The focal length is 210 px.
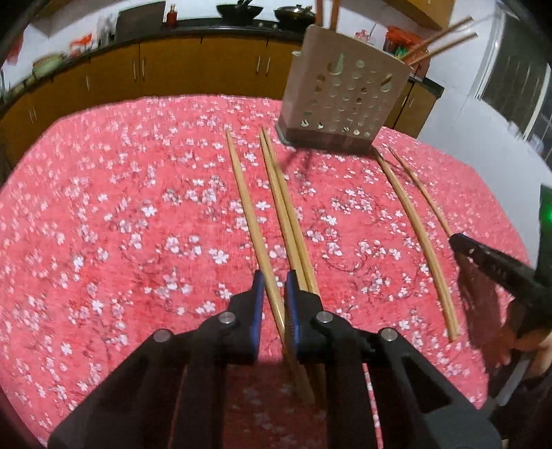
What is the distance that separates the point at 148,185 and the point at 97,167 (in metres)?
0.084

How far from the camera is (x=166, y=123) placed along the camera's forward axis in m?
0.229

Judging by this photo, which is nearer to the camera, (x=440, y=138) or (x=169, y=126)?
(x=169, y=126)

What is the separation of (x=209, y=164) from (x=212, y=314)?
0.137 meters

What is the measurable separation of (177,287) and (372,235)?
15.8 cm

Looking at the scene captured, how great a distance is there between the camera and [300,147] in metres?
0.241

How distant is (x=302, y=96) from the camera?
0.189 meters

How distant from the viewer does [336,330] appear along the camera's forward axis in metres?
0.069

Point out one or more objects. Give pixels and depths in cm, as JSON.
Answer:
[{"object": "holder", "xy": [345, 93], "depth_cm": 18.8}, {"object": "lone stick", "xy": [248, 214], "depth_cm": 16.2}]

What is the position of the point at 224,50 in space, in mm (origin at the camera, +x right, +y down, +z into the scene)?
(-291, -998, 880)

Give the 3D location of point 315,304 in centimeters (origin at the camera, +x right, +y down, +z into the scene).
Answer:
(1.8, 3.5, 8.8)

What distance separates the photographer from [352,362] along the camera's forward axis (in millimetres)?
53

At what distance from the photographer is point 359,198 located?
0.201 m

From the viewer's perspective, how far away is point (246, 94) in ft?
3.789

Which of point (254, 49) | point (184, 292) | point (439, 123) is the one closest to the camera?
point (184, 292)

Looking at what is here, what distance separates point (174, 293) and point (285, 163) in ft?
0.528

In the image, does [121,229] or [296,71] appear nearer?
[121,229]

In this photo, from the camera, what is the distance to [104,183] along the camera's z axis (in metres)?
0.151
